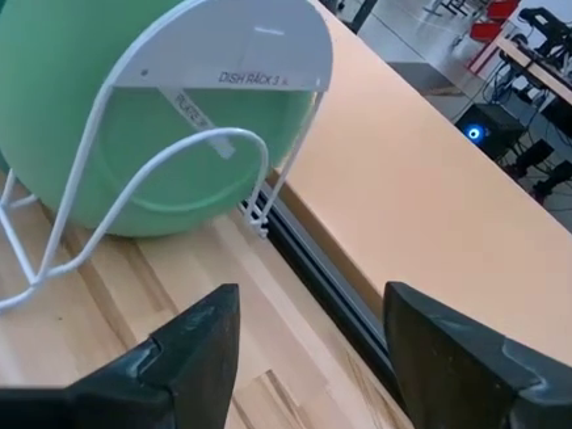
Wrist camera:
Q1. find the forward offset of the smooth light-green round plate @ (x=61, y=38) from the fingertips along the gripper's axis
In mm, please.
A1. About 132 mm.

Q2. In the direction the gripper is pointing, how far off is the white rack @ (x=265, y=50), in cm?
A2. About 17.1 cm.

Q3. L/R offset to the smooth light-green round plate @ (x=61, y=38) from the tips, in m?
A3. Left: 0.114 m.

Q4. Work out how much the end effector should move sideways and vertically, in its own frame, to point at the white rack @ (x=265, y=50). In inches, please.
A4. Left: 0.6 in, up: 2.7 in.

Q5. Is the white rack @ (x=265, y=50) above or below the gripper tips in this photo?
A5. Above.

